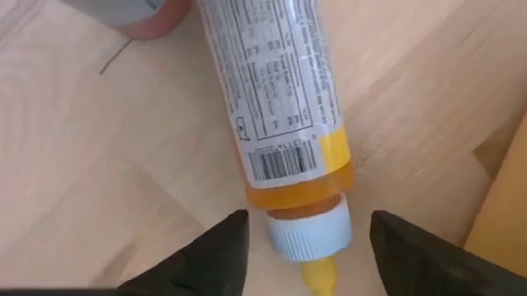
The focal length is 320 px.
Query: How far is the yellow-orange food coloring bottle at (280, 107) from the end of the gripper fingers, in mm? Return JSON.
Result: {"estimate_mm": 44}
